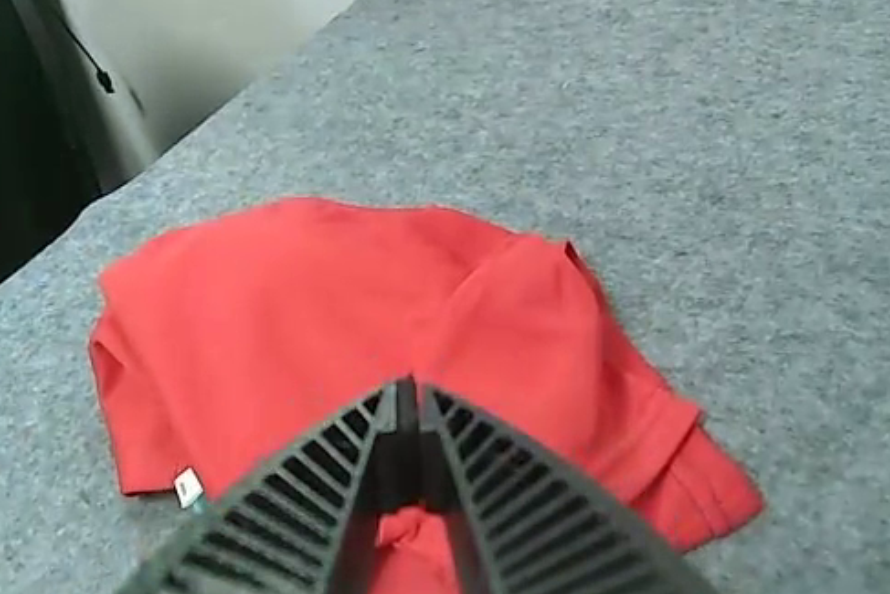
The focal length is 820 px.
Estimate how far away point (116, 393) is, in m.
0.34
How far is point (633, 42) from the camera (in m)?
0.47
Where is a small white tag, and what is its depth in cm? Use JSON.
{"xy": [187, 487], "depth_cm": 28.7}
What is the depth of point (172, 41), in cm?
87.6
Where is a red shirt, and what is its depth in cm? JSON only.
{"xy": [247, 322], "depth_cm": 29.3}
